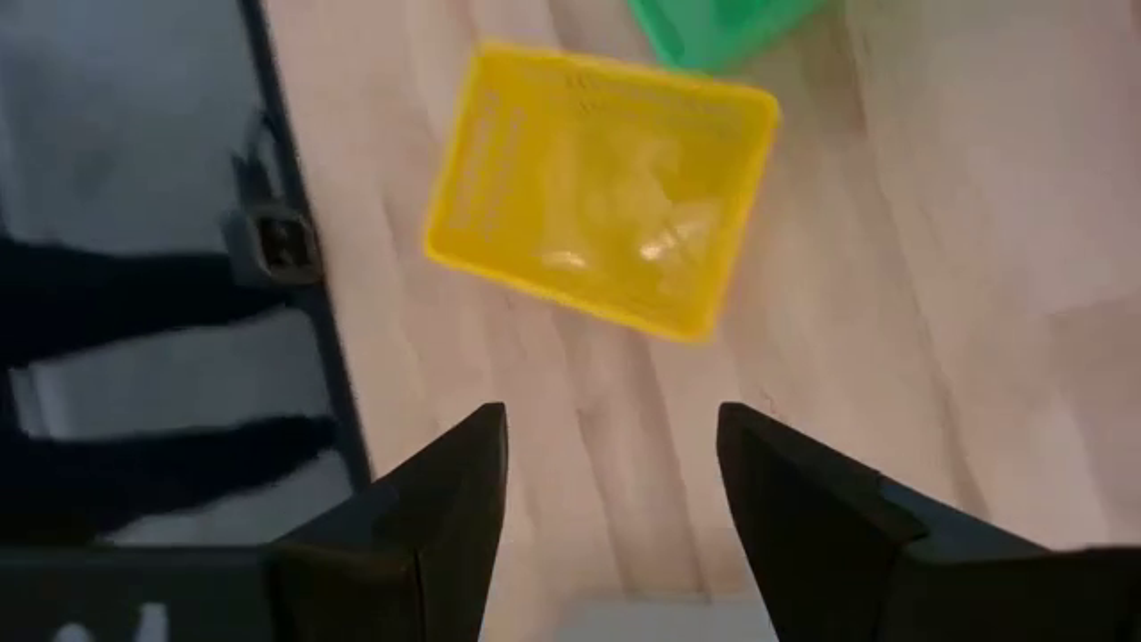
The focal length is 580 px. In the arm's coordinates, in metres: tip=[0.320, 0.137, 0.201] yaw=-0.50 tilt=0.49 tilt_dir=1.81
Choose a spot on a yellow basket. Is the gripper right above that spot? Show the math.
Yellow basket: at (598, 188)
Where the gripper would land: (721, 359)
Gap right in the picture: about -0.066 m
Gap up in the picture: about 0.096 m
Picture right, in the arm's axes = (cos(yaw), sin(yaw)) = (cos(-0.50), sin(-0.50)) = (0.878, -0.479)
Picture up, in the arm's axes = (-sin(yaw), cos(yaw)) = (0.479, 0.878)
Move = gap right * picture right + gap up * picture up = -0.066 * (0.878, -0.479) + 0.096 * (0.479, 0.878) = (-0.012, 0.116) m
Target = tip + move = (0.320, 0.137) + (-0.012, 0.116) = (0.308, 0.253) m
Length of the move = sqrt((-0.012)^2 + 0.116^2) = 0.117 m
Lined up (within 0.02 m)? 0.117 >= 0.02, so no
